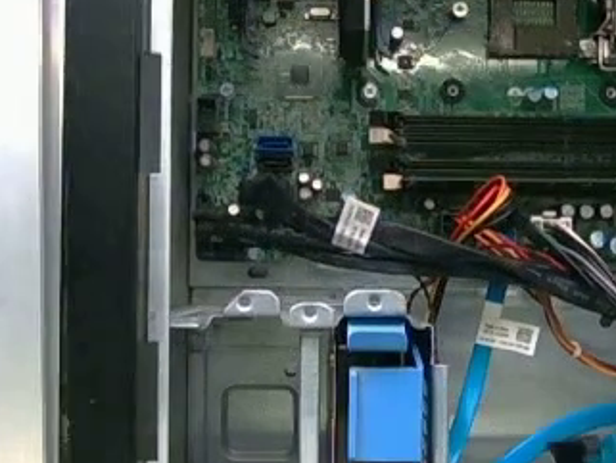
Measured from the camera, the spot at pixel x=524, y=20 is 14.1 inches away.
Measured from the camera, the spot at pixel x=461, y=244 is 11.0 inches away.
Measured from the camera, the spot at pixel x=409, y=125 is 13.7 inches away.
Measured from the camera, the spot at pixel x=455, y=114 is 14.1 inches away.
